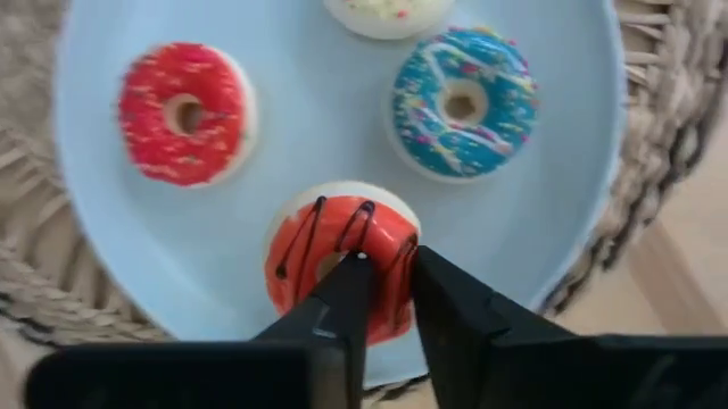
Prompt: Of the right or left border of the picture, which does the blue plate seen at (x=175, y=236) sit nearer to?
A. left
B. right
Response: A

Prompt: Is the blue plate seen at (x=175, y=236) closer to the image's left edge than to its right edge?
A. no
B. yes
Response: B

